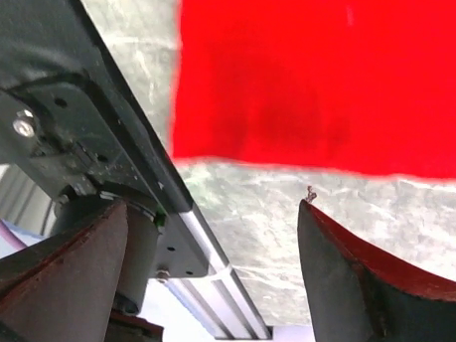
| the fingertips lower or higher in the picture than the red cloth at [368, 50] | Lower. |
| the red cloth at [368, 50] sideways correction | 6.2 cm right. |
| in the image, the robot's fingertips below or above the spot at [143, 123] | Below. |
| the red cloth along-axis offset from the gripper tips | 5.2 cm. |
